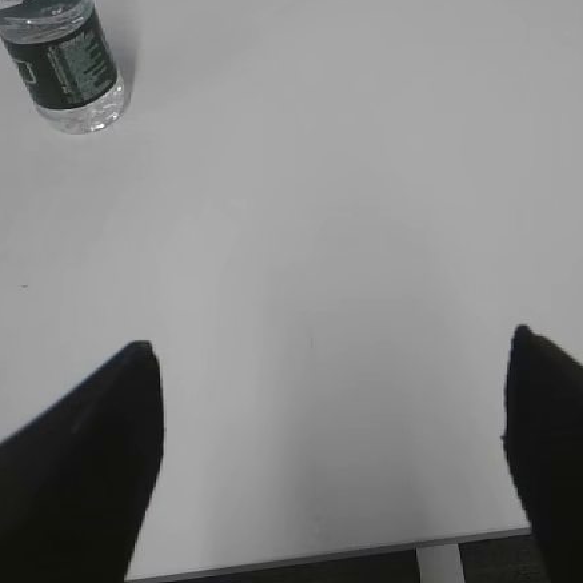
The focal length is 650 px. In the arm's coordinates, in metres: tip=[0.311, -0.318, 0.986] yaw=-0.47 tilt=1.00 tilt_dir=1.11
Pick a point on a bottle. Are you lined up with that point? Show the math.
Bottle: at (55, 44)
Going straight down, the gripper lands at: (331, 550)
Offset right in the image ≈ -0.164 m
Offset up in the image ≈ 0.270 m
Image right, in the arm's axes = (cos(yaw), sin(yaw)) = (cos(-0.47), sin(-0.47)) = (0.892, -0.453)
Image up, in the arm's axes = (-sin(yaw), cos(yaw)) = (0.453, 0.892)
Move = offset right * image right + offset up * image up = -0.164 * (0.892, -0.453) + 0.270 * (0.453, 0.892) = (-0.024, 0.315) m
Target = tip + move = (0.311, -0.318) + (-0.024, 0.315) = (0.287, -0.003) m
Distance to move = sqrt((-0.024)^2 + 0.315^2) = 0.316 m
Lined up (within 0.02 m)? 0.316 >= 0.02, so no
